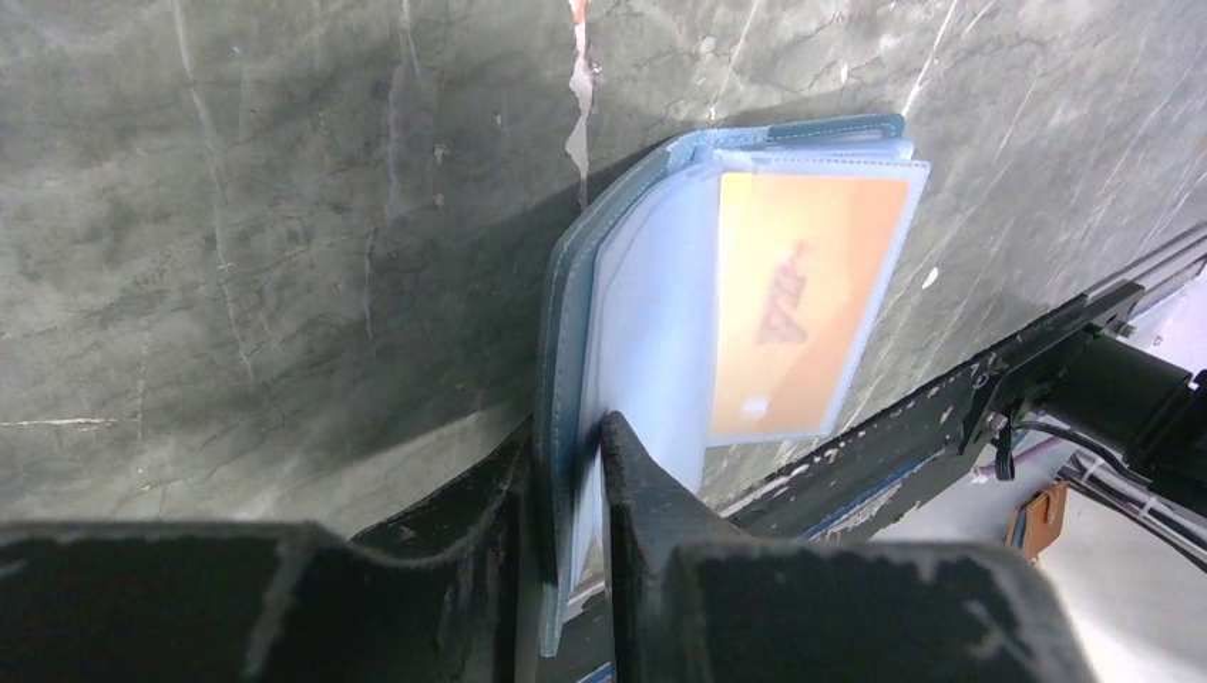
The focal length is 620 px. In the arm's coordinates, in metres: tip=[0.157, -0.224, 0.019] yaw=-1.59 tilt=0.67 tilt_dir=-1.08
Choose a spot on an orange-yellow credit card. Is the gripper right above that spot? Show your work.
Orange-yellow credit card: at (806, 228)
Where the gripper would land: (542, 383)
Error right in the image ≈ 0.074 m
Error up in the image ≈ 0.032 m
Image right, in the arm's axes = (cos(yaw), sin(yaw)) = (cos(-1.59), sin(-1.59)) = (-0.019, -1.000)
Image up, in the arm's axes = (-sin(yaw), cos(yaw)) = (1.000, -0.019)
Move = error right × image right + error up × image up = 0.074 × (-0.019, -1.000) + 0.032 × (1.000, -0.019) = (0.031, -0.075) m
Goal = tip + move = (0.157, -0.224) + (0.031, -0.075) = (0.188, -0.299) m
Distance to move = √(0.031² + (-0.075)²) = 0.081 m
Lined up (within 0.02 m)? 0.081 ≥ 0.02, so no
